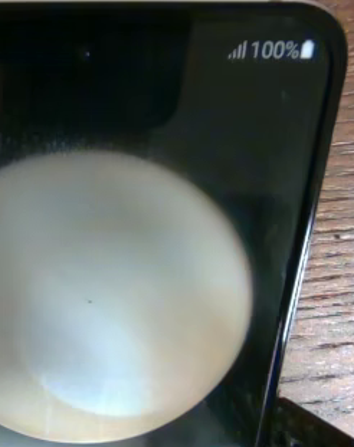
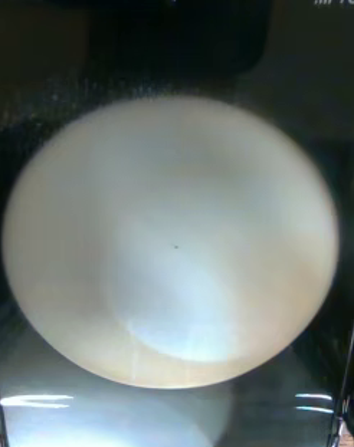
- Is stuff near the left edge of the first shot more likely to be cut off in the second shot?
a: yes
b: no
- b
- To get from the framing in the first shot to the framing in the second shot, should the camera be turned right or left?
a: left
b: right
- a
